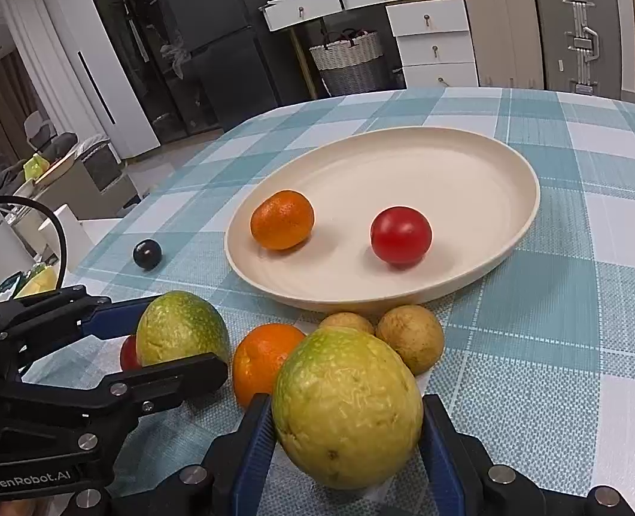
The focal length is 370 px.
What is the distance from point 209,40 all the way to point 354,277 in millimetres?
2294

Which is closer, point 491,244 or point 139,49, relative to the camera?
point 491,244

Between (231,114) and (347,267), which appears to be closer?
(347,267)

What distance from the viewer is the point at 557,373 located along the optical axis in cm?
12.8

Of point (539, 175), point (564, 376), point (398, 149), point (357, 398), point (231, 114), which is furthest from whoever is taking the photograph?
point (231, 114)

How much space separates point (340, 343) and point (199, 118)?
290.6 centimetres

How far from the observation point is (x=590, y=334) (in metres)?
0.135

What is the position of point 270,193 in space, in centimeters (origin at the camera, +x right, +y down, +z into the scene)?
(-3.7, -5.2, 29.1)

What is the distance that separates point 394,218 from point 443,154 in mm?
128

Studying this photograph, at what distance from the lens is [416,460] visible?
0.123 meters

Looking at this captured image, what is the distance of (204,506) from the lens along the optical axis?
6.6 cm

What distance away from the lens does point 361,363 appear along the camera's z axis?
4.02 inches

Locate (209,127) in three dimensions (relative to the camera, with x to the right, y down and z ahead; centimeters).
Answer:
(-83.8, -102.9, 265.5)

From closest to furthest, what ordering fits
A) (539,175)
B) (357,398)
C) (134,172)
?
1. (357,398)
2. (539,175)
3. (134,172)

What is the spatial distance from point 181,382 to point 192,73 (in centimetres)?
274.7

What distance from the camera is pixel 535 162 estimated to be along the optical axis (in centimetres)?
26.0

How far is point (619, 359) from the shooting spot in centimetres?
11.9

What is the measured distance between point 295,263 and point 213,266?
0.080 meters

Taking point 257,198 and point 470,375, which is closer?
point 470,375

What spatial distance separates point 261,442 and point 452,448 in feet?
0.173

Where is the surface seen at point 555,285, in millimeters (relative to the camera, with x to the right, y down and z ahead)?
(124, 10, 164)

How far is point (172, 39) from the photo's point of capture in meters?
2.167

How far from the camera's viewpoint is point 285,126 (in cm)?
52.4
